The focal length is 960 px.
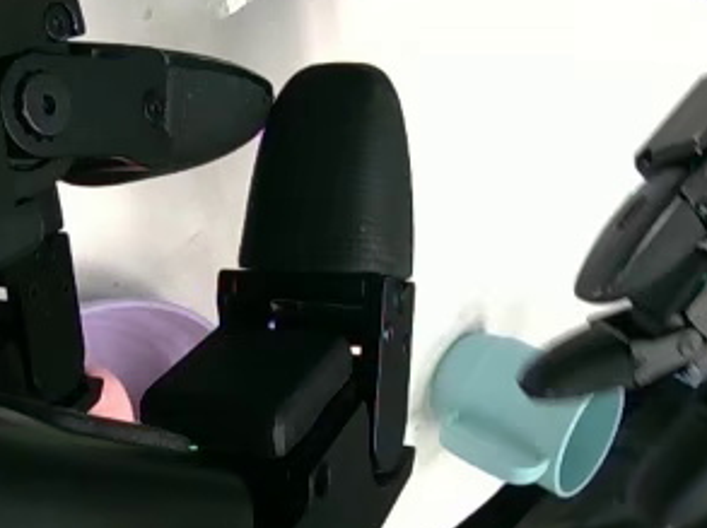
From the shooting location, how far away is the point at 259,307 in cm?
13.1

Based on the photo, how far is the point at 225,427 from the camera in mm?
104

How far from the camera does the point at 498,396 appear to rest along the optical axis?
0.592m

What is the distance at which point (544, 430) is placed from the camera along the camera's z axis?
1.873ft

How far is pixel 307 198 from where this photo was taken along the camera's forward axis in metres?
0.133

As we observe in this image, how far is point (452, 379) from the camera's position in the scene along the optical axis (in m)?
0.609

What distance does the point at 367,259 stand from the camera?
0.423 ft

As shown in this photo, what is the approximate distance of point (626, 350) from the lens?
0.279 metres

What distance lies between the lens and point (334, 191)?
13.3cm
